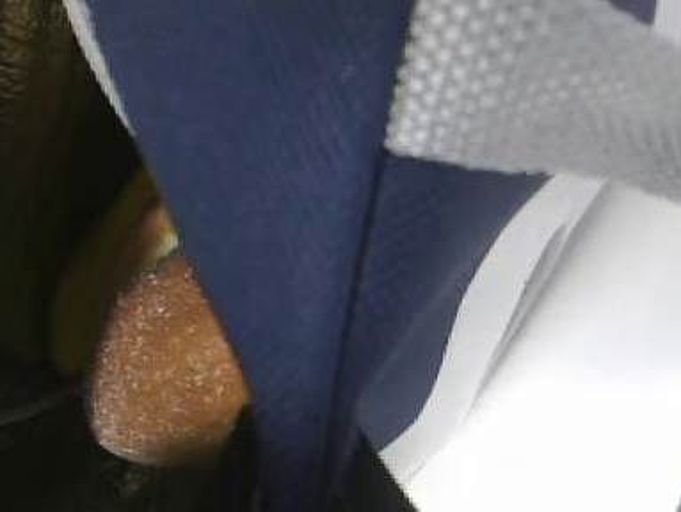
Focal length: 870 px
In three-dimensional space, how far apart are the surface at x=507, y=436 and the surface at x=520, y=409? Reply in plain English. About 0.4 inches, straight-line.
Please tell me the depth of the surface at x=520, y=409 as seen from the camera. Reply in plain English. The surface at x=520, y=409 sits about 12.7 inches away.
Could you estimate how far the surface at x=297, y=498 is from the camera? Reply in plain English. Maybe 3.7 inches.
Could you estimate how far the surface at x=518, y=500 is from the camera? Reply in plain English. 12.6 inches or so.
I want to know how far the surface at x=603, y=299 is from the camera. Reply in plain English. The depth is 12.4 inches.
